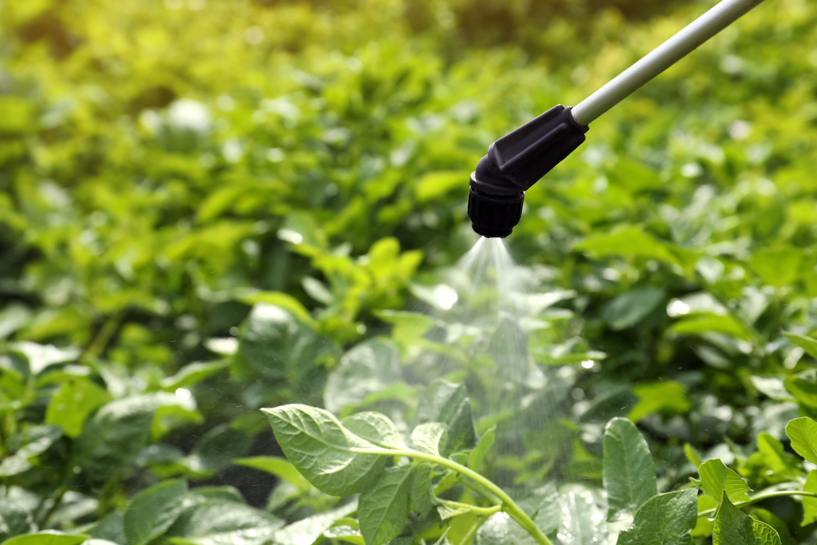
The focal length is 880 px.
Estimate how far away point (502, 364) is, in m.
0.48
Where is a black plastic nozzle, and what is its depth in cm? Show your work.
Position in the image: (519, 168)
Edges: (471, 225), (569, 109)
Apparent span = sqrt((569 - 471)^2 + (225 - 109)^2) = 152 px
Real span ≈ 6.5 cm
Depth = focal length * real span / apparent span = 880 * 6.5 / 152 = 37.6 cm
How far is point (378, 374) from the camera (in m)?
0.48
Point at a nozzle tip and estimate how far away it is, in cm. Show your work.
Position in the image: (494, 213)
Edges: (468, 211), (521, 215)
Apparent span = sqrt((521 - 468)^2 + (215 - 211)^2) = 53 px
Real span ≈ 2.3 cm
Depth = focal length * real span / apparent span = 880 * 2.3 / 53 = 38.2 cm
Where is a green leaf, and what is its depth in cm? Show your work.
Position in the image: (325, 450)
Edges: (261, 409), (371, 484)
Apparent span = sqrt((371 - 261)^2 + (484 - 409)^2) = 133 px
Real span ≈ 5.3 cm
Depth = focal length * real span / apparent span = 880 * 5.3 / 133 = 35.1 cm
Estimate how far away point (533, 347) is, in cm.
49.7
